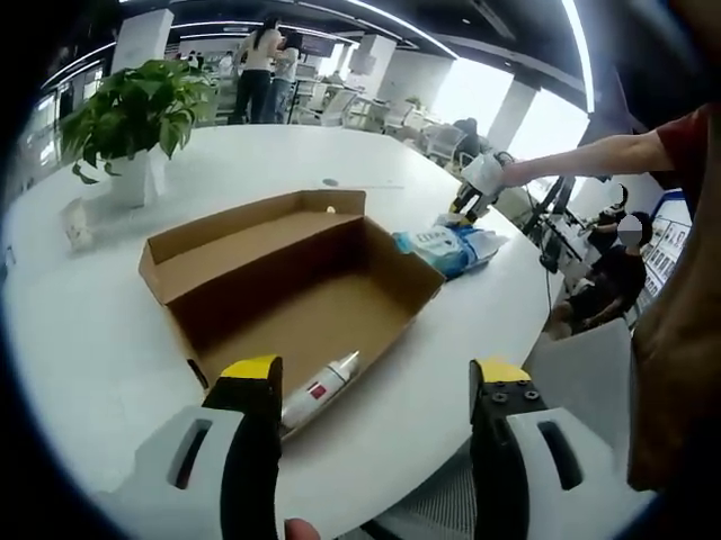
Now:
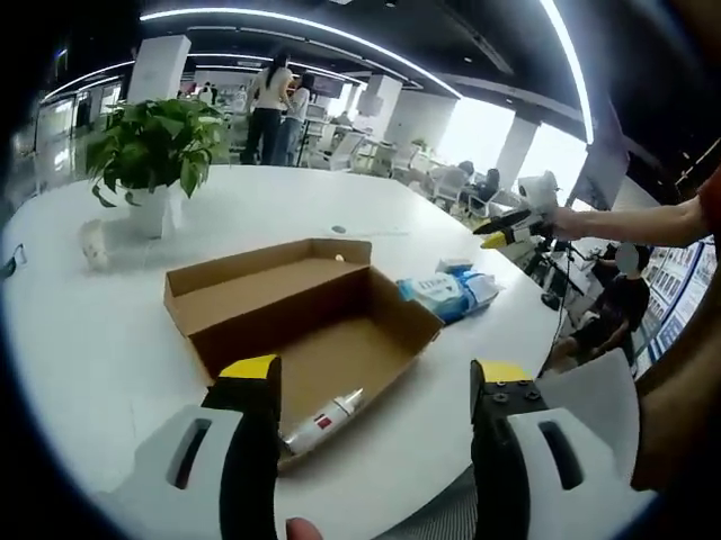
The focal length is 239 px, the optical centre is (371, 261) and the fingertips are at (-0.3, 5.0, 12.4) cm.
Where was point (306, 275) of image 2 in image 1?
[295, 228]
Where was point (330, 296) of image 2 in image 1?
[320, 249]
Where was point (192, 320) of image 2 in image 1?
[170, 286]
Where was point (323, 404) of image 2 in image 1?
[316, 370]
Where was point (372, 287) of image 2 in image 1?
[366, 238]
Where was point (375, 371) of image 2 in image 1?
[372, 331]
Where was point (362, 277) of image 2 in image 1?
[355, 228]
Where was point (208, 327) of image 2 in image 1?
[188, 292]
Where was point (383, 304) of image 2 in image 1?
[379, 257]
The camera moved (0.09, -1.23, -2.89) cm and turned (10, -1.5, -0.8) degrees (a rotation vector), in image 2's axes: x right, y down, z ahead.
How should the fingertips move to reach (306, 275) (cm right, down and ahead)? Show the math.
Same point in image 1: (295, 228)
Lens distortion: small
Without the rotation = (295, 228) rotated by (-10, 1.5, 0.8) degrees = (303, 269)
Shift in y = 269 - 275 = -6 px, too small to triangulate
Estimated depth ≈ 36.0 cm
Right of the camera = (x - centre x) × depth / focal length = (306 - 371) × 36.0 / 239 = -9.8 cm
Down from the camera = (y - centre y) × depth / focal length = (275 - 261) × 36.0 / 239 = 2.1 cm
From the fingertips = (right, down, depth) - fingertips = (-9.8, 2.1, 36.0) - (-0.3, 5.0, 12.4) = (-9.5, -2.9, 23.6) cm
Between the fingers? no
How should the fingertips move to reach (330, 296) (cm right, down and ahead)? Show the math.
Same point in image 1: (320, 249)
Lens distortion: small
Without the rotation = (320, 249) rotated by (-10, 1.5, 0.8) degrees = (326, 290)
Shift in y = 290 - 296 = -6 px, too small to triangulate
Estimated depth ≈ 34.7 cm
Right of the camera = (x - centre x) × depth / focal length = (330 - 371) × 34.7 / 239 = -6.0 cm
Down from the camera = (y - centre y) × depth / focal length = (296 - 261) × 34.7 / 239 = 5.1 cm
From the fingertips = (right, down, depth) - fingertips = (-6.0, 5.1, 34.7) - (-0.3, 5.0, 12.4) = (-5.7, 0.1, 22.3) cm
Between the fingers? no
